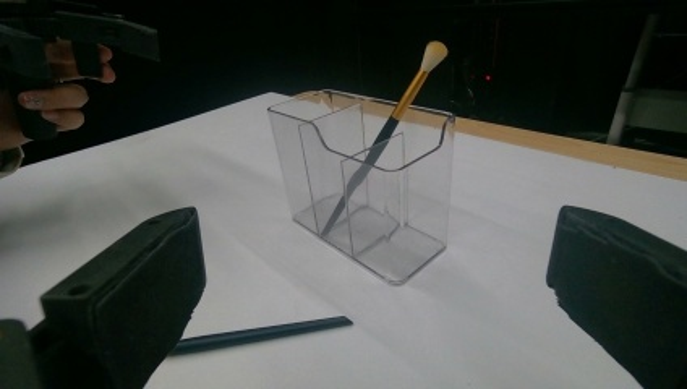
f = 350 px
Please report the distance between the lens and pixel (493, 85). Measure in centimetres.
194.6
how much further back is pixel (235, 153) compared to pixel (590, 303)
Measure in centimetres.
39.3
please estimate depth for pixel (217, 26)
Measure in centimetres.
89.4
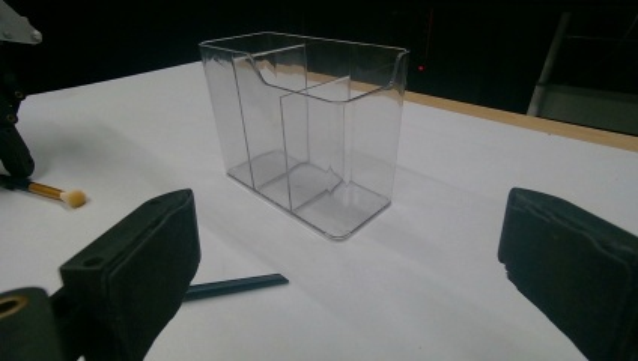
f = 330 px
Please report the distance between the lens and pixel (479, 57). Measure in centimetres.
151.4
how much further back is pixel (546, 50) compared to pixel (452, 137)
Measure in centimetres.
99.7
please estimate depth for pixel (546, 277)
Measure in centimetres.
7.4
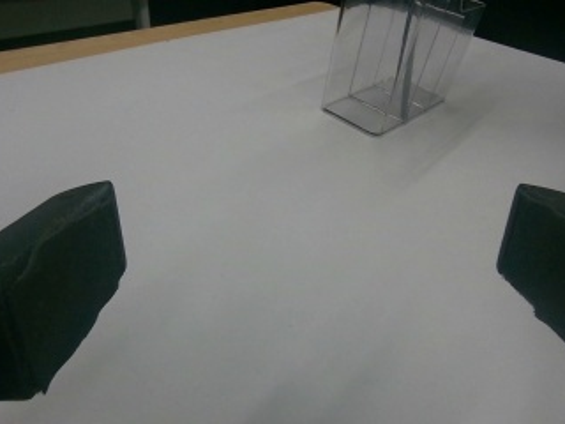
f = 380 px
Please report the distance between the lens and pixel (419, 212). Measure in centimetres.
23.7
how much further back is pixel (498, 126) compared to pixel (272, 202)
Measure in centimetres.
11.7
please estimate depth for pixel (465, 405)
Measure in centimetres.
14.9
